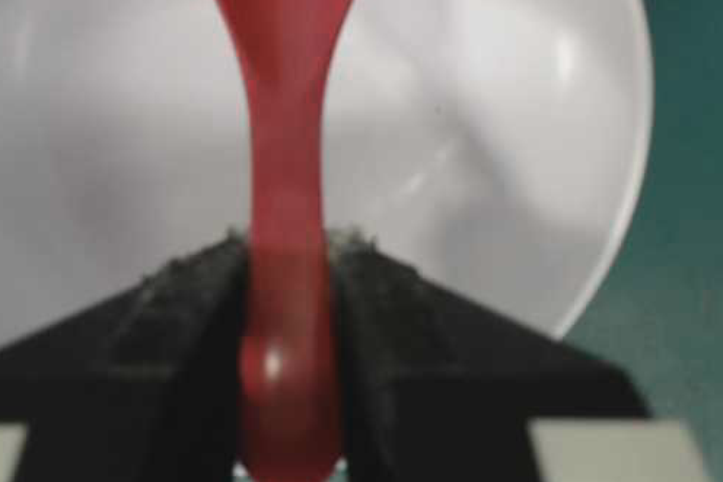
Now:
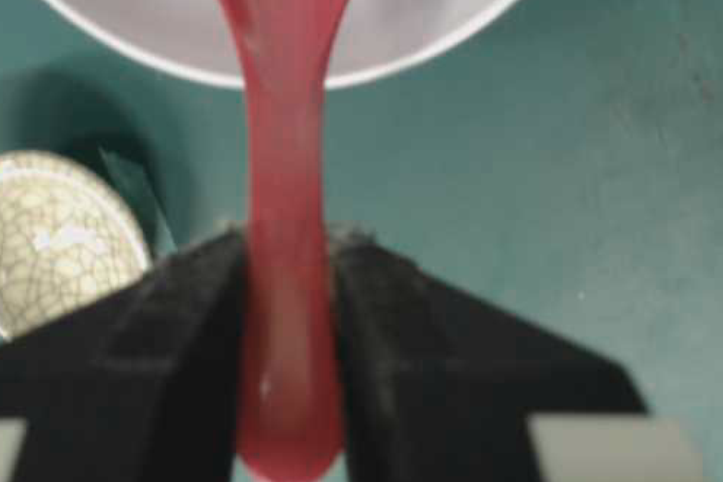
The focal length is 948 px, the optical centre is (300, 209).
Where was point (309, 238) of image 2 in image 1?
moved
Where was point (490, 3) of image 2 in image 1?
hidden
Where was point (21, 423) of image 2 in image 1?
on the gripper
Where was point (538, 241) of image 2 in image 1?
out of view
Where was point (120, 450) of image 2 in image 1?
on the gripper
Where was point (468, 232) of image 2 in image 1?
out of view
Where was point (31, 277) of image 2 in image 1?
out of view
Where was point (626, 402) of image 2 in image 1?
on the gripper
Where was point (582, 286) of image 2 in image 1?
out of view
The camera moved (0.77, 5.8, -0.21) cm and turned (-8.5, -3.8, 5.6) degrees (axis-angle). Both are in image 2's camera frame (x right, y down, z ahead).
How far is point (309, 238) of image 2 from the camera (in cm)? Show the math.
In image 1: it moved, so can't triangulate
Depth by eye ~ 15.3 cm
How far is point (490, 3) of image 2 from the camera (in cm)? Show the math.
In image 1: hidden, so can't triangulate
Depth by eye ~ 20.9 cm
